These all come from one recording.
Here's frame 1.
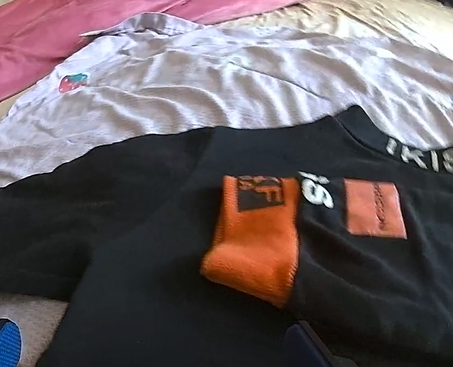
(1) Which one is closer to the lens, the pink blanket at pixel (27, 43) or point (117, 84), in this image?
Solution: Point (117, 84).
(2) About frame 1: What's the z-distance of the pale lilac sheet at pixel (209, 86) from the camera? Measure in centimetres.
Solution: 36.0 cm.
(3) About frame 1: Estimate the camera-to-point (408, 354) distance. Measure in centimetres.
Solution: 13.0 cm.
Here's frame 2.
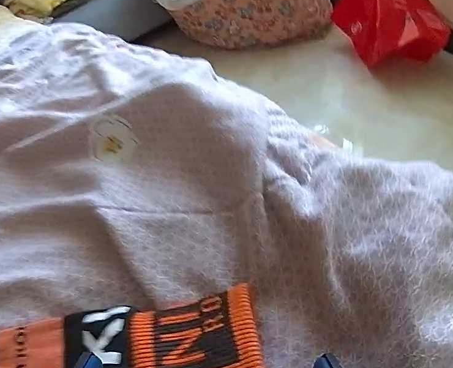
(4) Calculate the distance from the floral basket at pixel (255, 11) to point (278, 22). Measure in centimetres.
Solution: 8.6 cm.
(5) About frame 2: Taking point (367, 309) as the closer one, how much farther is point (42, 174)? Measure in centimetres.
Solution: 9.8 cm.
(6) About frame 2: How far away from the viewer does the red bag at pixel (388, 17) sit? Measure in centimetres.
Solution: 94.7 cm.
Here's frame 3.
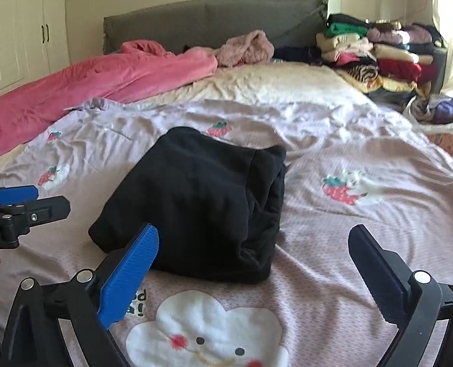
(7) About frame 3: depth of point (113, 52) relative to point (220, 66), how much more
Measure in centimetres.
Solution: 35.1 cm.
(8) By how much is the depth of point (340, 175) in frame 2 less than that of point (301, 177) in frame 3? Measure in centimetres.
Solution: 21.3 cm.
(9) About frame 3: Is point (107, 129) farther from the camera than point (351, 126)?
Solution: Yes.
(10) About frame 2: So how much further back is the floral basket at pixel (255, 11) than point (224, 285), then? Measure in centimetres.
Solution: 98.8 cm.
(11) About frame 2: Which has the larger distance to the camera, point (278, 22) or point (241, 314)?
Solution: Point (278, 22).
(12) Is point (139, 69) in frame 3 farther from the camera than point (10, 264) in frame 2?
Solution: Yes.
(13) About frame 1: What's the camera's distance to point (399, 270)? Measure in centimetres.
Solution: 16.6 cm.
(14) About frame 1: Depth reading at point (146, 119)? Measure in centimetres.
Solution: 31.9 cm.
